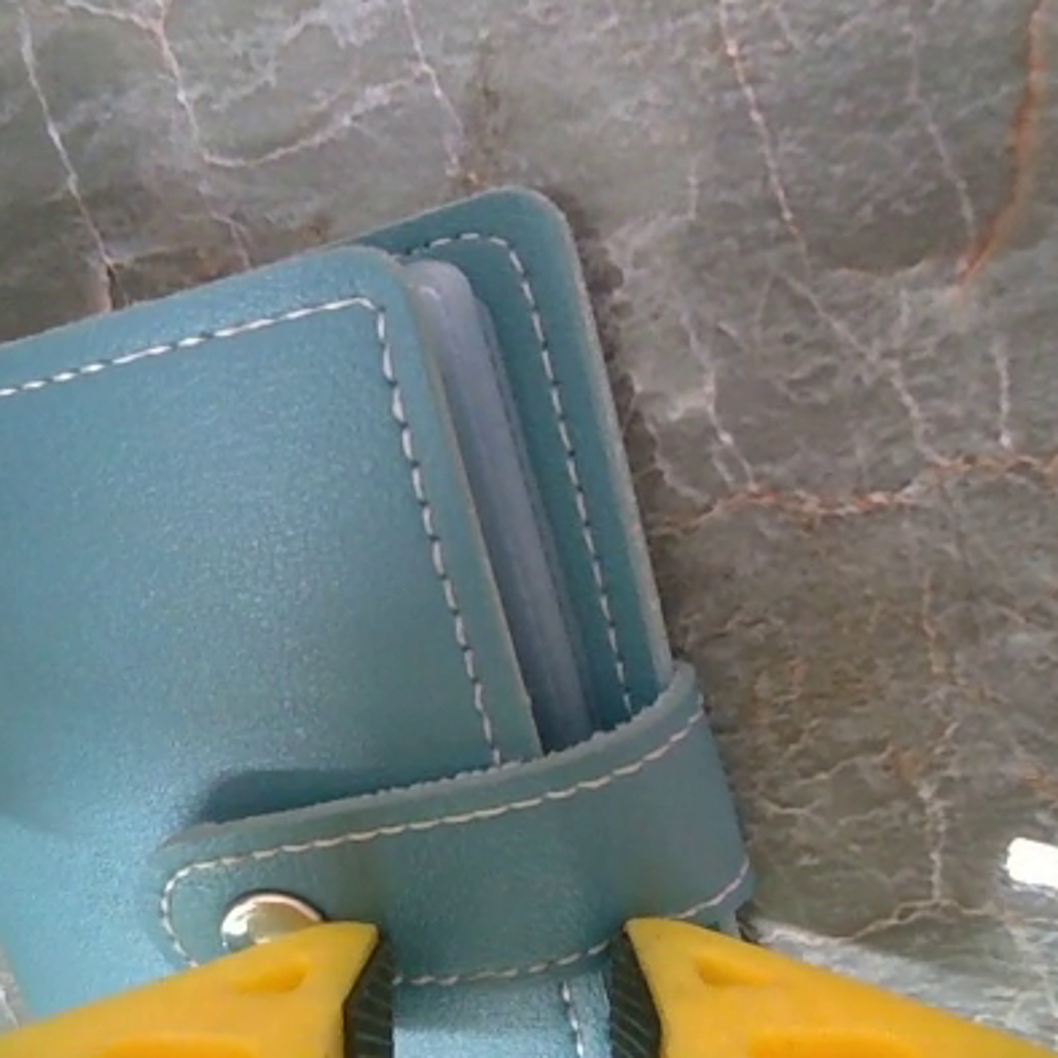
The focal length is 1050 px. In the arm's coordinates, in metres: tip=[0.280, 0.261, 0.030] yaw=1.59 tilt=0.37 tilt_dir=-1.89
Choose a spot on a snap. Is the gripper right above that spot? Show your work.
Snap: pixel (267, 919)
Going straight down, the gripper lands at: (503, 963)
Gap right in the image ≈ -0.019 m
Gap up in the image ≈ 0.006 m
Image right, in the arm's axes = (cos(yaw), sin(yaw)) = (cos(1.59), sin(1.59)) = (-0.019, 1.000)
Image up, in the arm's axes = (-sin(yaw), cos(yaw)) = (-1.000, -0.019)
Move = gap right * image right + gap up * image up = -0.019 * (-0.019, 1.000) + 0.006 * (-1.000, -0.019) = (-0.006, -0.019) m
Target = tip + move = (0.280, 0.261) + (-0.006, -0.019) = (0.274, 0.242) m
Length of the move = sqrt((-0.006)^2 + (-0.019)^2) = 0.01992 m
Lined up (within 0.02 m)? 0.01992 < 0.02, so yes
